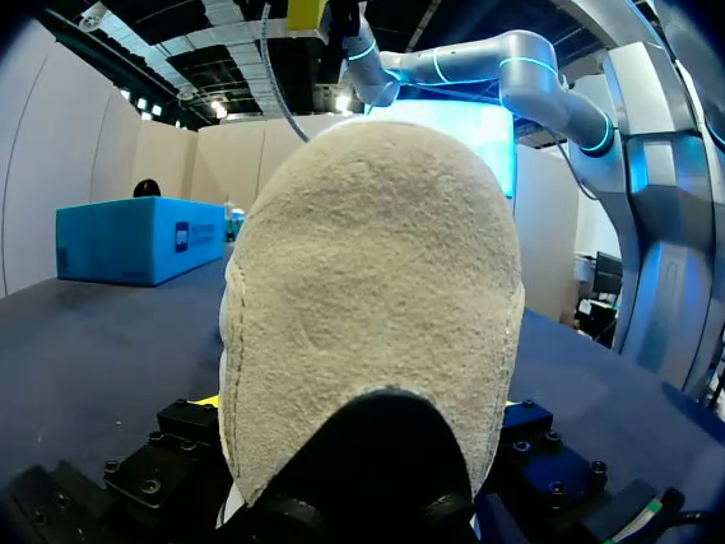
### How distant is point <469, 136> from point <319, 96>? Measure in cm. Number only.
430.8

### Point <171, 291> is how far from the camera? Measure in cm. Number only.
32.2

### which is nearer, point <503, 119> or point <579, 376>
point <579, 376>

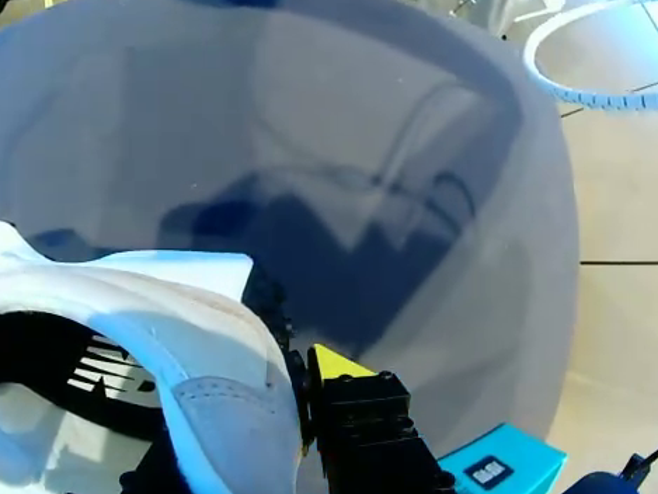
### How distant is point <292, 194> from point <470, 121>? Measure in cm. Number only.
25.6

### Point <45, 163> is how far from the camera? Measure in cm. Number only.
17.4

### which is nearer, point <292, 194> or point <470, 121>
point <292, 194>

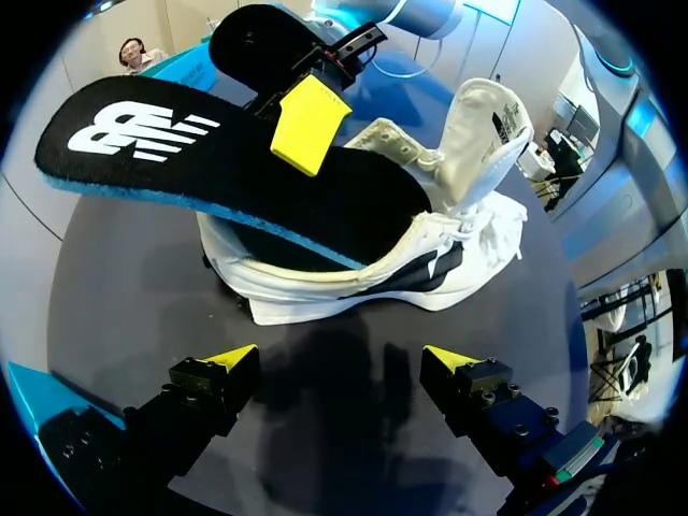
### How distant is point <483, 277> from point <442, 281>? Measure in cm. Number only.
4.6

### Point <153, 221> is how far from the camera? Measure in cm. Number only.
21.7

